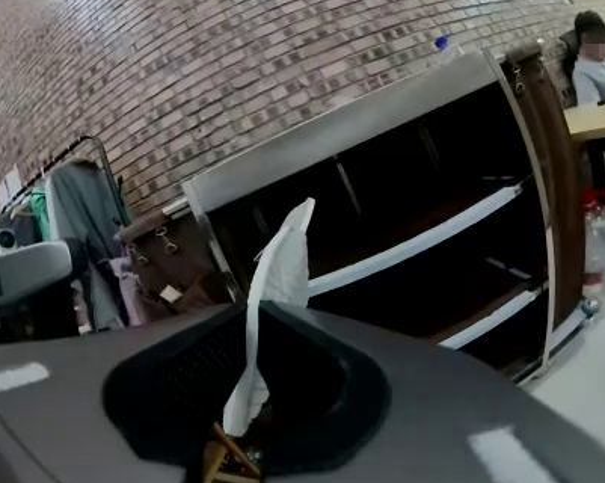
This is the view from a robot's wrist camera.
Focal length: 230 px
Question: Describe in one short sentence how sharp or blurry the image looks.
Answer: The image looks somewhat soft, with fine details blurred.

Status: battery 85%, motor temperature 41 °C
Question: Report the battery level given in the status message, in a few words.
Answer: 85%

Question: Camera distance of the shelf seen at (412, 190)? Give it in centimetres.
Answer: 82.2

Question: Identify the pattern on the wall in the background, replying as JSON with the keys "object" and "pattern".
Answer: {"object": "wall", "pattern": "brick"}

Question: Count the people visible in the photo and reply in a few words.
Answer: One person

